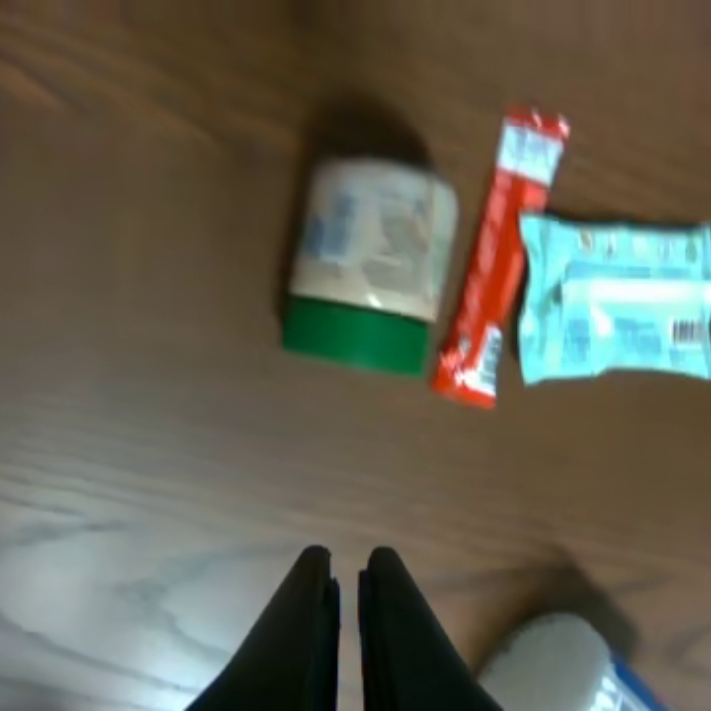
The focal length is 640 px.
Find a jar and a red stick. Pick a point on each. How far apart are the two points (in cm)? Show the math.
Jar: at (370, 267), depth ≈ 25.6 cm
Red stick: at (498, 257), depth ≈ 33.0 cm
Difference across the image ≈ 7.1 cm
Depth difference = 33.0 − 25.6 = 7.4 cm
Straight-line distance = √(difference across the image² + depth difference²) = √(7.1² + 7.4²) = 10.3 cm
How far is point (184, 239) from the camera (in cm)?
30.3
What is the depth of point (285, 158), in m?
0.31
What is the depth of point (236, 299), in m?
0.31
